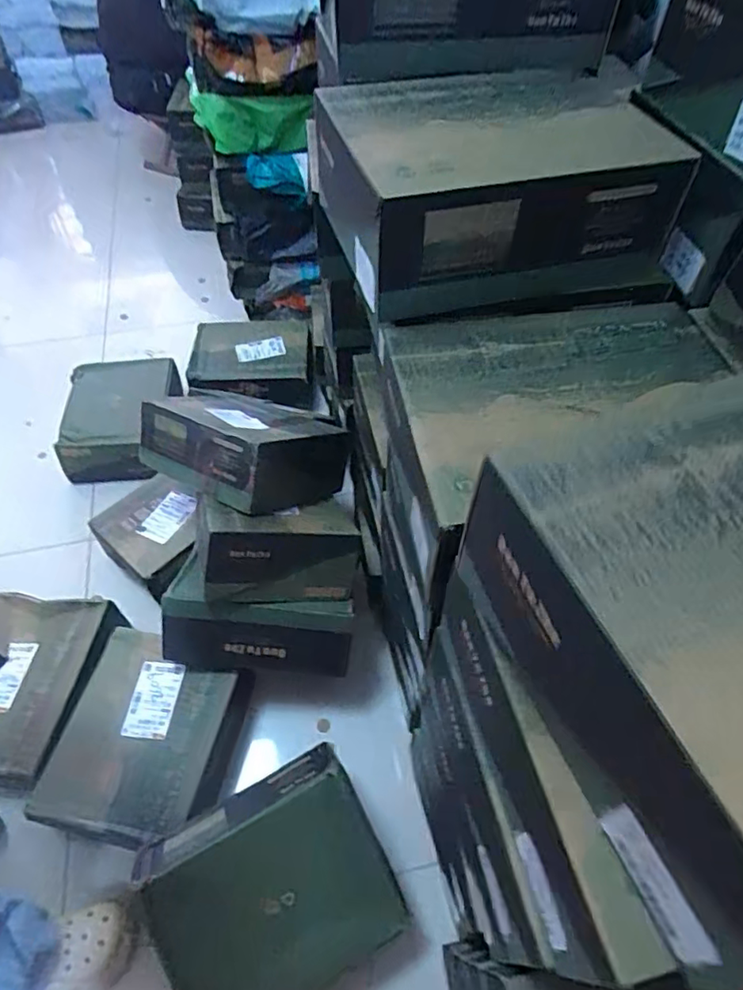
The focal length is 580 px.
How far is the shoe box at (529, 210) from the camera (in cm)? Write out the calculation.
Edge pixels: (318, 198), (699, 166)
Actual size ≈ 43.1 cm
Apparent size = √((699 - 318)² + (198 - 166)²) = 382 px
Distance from the camera = focal length × actual size / apparent size = 580 × 43.1 / 382 = 65.4 cm
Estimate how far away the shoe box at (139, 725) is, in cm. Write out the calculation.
Edge pixels: (157, 635), (72, 833)
Actual size ≈ 37.5 cm
Apparent size = √((157 - 72)² + (833 - 635)²) = 215 px
Distance from the camera = focal length × actual size / apparent size = 580 × 37.5 / 215 = 101.2 cm
